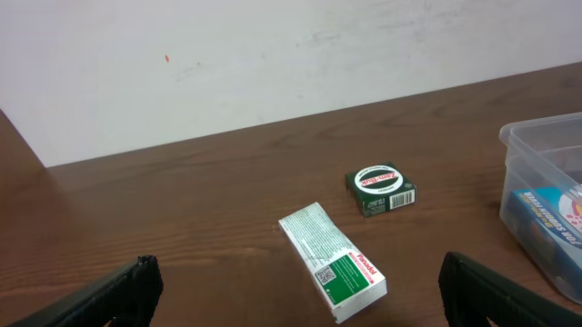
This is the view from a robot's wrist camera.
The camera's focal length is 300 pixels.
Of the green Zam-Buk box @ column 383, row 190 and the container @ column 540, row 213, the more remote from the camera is the green Zam-Buk box.
